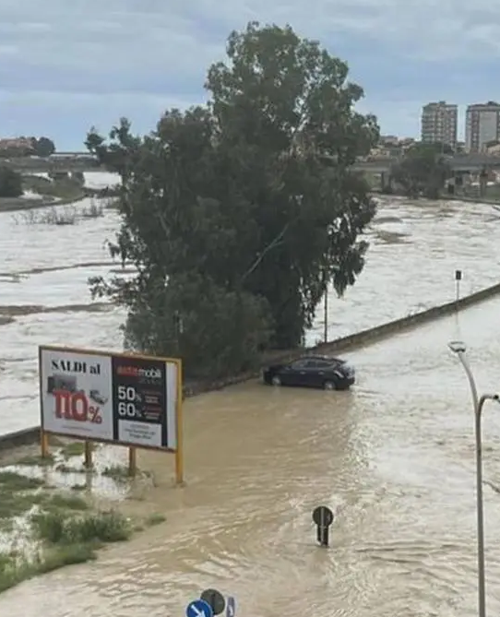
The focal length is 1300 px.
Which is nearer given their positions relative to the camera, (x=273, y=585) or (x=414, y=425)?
(x=273, y=585)

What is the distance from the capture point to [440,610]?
19668mm

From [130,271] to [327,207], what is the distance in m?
36.9

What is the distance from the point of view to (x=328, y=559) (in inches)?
878

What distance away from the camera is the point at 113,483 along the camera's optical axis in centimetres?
2777

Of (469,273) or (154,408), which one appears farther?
(469,273)

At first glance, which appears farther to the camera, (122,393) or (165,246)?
(165,246)

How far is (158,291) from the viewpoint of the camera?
39.7 metres

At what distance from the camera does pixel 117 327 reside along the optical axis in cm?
5287

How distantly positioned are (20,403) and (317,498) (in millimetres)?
13986

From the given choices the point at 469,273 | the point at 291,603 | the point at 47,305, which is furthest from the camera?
the point at 469,273

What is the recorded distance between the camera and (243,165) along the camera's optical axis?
41434mm

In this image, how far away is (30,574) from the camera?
21.4 meters

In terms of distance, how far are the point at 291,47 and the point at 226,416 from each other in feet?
48.2

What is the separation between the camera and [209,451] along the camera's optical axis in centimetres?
3137

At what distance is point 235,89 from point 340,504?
21790mm

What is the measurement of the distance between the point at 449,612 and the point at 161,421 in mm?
9447

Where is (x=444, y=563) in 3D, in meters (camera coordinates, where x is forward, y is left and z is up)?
(21.91, -3.32, -4.35)

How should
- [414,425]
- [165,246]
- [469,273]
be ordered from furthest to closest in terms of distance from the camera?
[469,273], [165,246], [414,425]

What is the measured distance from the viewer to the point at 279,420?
115 ft

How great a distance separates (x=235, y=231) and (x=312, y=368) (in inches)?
195

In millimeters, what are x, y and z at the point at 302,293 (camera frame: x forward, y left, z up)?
(44996, -1803, 508)

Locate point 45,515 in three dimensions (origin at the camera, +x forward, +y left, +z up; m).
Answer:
(24.83, 3.90, -3.94)
